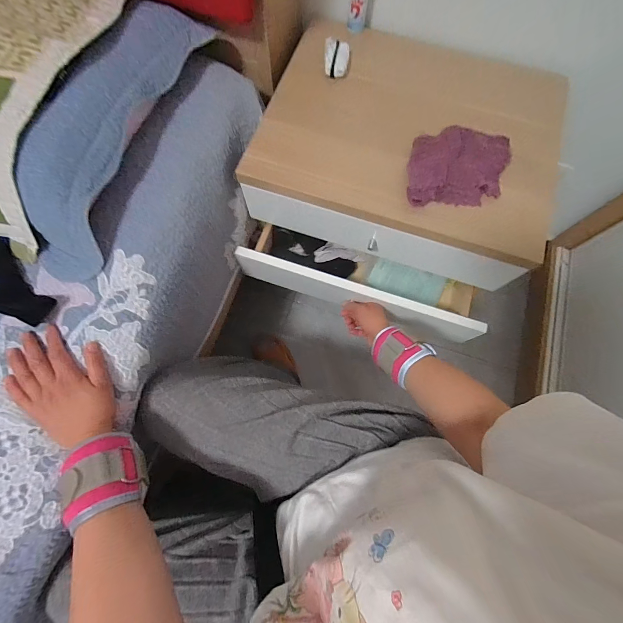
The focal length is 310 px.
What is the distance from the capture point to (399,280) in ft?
2.122

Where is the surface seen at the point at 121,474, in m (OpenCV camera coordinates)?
(-0.213, 0.182, 0.343)

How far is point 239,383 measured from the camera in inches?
18.93

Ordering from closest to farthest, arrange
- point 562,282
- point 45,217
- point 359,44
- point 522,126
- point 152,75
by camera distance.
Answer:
1. point 45,217
2. point 152,75
3. point 522,126
4. point 359,44
5. point 562,282

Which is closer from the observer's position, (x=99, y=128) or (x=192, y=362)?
(x=99, y=128)

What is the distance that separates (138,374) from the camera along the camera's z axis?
433 mm

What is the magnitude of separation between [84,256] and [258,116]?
0.359m

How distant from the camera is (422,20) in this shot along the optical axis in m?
0.550

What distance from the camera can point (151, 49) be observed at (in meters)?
0.438

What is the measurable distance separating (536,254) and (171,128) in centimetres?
59.3

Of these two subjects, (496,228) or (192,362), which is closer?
(496,228)

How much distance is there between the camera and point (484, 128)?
0.497 meters

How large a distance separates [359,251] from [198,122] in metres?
0.366

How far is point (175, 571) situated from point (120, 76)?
0.665 metres

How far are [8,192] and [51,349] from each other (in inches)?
7.72

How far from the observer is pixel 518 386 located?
91.0 centimetres

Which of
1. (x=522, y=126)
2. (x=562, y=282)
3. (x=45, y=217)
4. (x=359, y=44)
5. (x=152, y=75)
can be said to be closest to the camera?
(x=45, y=217)

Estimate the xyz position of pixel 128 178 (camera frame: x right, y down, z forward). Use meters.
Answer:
(-0.265, -0.193, 0.444)

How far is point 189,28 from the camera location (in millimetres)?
466

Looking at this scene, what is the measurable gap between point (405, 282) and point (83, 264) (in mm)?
559

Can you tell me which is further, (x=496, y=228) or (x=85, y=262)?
(x=496, y=228)

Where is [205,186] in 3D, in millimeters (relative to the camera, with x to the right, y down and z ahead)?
(-168, -198, 486)

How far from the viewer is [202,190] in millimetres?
483
